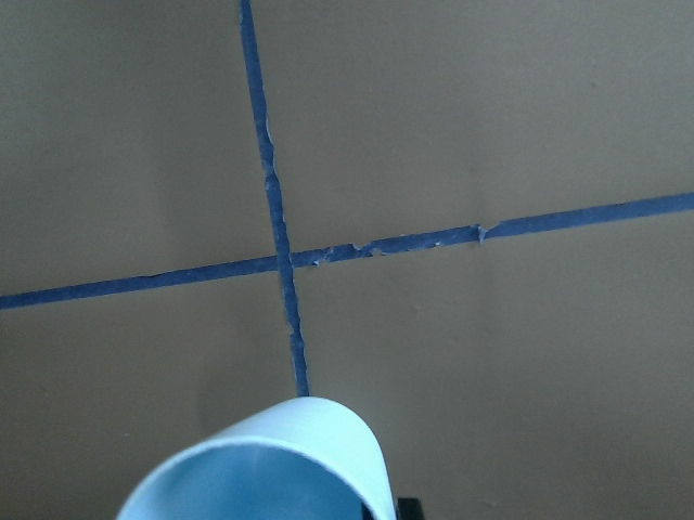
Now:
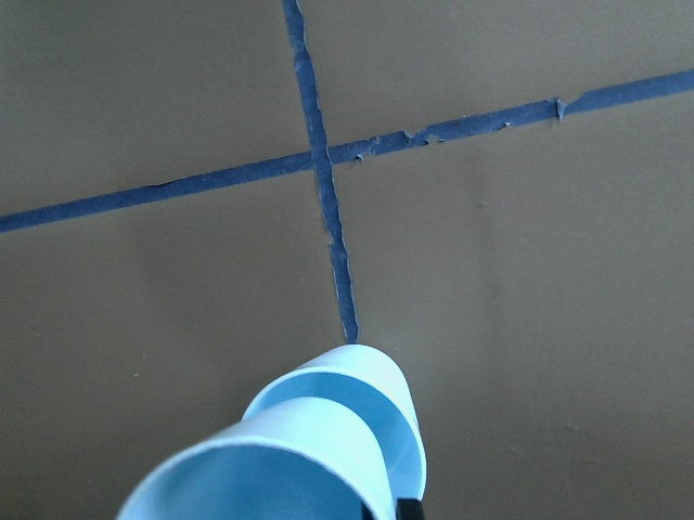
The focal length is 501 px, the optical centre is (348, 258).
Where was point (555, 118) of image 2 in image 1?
[477, 241]
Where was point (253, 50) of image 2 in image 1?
[232, 170]
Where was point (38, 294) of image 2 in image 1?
[48, 360]
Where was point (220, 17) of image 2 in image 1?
[207, 142]
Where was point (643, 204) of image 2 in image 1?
[548, 316]
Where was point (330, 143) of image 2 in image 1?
[292, 250]
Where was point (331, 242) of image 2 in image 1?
[291, 332]
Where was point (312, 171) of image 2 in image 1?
[277, 272]
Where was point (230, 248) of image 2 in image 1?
[208, 332]
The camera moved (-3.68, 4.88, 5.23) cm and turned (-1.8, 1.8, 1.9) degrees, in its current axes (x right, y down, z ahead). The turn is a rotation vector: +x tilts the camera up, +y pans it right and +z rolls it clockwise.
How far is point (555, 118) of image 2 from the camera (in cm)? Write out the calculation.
Same point in image 1: (477, 241)
Lens distortion: small
Corrected for the turn = (477, 241) rotated by (1.8, -1.8, -1.9) degrees = (460, 221)
Shift in y = 221 − 118 = 103 px
Pixels from centre = 221 − 258 = -37 px
Depth = (focal length × move down − pixels from centre × move ahead) ÷ shift = (501 × 4.88 − (-37) × 5.23) ÷ 103 = (2444.88 − (-193.51)) ÷ 103 = 2638.39 ÷ 103 = 25.6 cm
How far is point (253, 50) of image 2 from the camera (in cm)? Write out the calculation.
Same point in image 1: (232, 170)
Lens distortion: small
Corrected for the turn = (232, 170) rotated by (1.8, -1.8, -1.9) degrees = (211, 157)
Shift in y = 157 − 50 = 107 px
Pixels from centre = 157 − 258 = -101 px
Depth = (focal length × move down − pixels from centre × move ahead) ÷ shift = (501 × 4.88 − (-101) × 5.23) ÷ 107 = (2444.88 − (-528.23)) ÷ 107 = 2973.11 ÷ 107 = 27.8 cm
